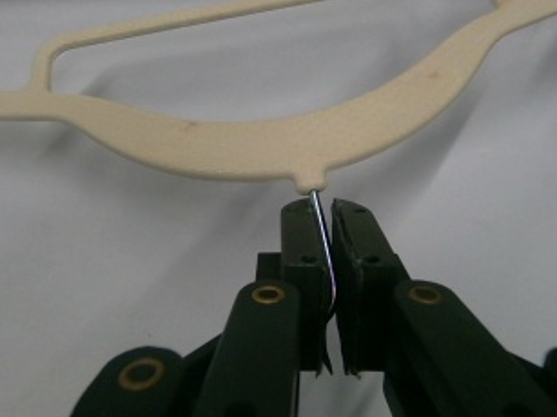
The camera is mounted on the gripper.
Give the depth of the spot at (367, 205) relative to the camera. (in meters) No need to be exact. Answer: 0.13 m.
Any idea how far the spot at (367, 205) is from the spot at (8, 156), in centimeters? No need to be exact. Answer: About 13 cm.
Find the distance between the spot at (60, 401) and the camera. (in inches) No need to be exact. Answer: Approximately 4 in.
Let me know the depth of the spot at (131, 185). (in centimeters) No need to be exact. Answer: Depth: 13 cm.
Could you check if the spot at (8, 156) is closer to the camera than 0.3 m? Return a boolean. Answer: True
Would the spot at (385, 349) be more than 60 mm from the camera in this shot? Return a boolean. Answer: True
